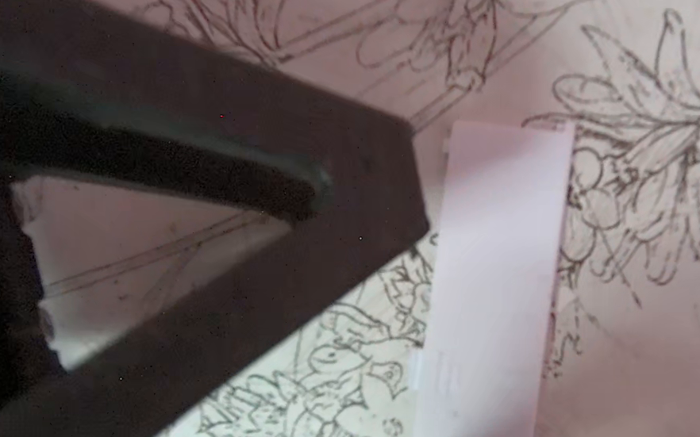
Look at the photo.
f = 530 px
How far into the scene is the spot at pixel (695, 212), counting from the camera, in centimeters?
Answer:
9 centimeters.
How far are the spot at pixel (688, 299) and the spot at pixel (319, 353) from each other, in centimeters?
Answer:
8 centimeters.
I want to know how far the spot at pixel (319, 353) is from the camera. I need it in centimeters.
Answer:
12 centimeters.
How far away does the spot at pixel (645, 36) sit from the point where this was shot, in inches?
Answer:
4 inches.
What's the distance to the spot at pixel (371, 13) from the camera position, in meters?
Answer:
0.12 meters.
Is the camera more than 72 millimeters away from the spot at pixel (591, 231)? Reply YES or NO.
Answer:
YES.
